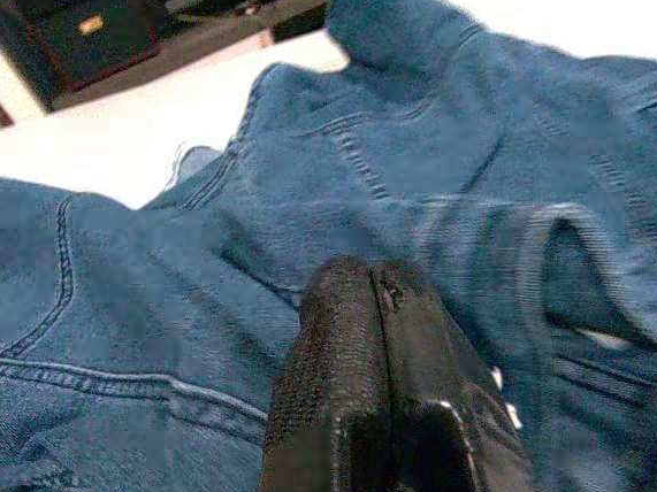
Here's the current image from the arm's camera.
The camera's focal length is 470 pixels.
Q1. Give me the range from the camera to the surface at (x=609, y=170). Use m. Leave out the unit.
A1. 0.199

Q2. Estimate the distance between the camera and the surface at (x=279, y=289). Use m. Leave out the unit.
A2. 0.160

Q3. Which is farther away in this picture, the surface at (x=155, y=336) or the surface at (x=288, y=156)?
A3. surface at (x=288, y=156)

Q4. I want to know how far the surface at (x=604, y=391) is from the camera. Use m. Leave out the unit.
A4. 0.127

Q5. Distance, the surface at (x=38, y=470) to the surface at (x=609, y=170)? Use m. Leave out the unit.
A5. 0.240

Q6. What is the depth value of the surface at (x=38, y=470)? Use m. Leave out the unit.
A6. 0.143

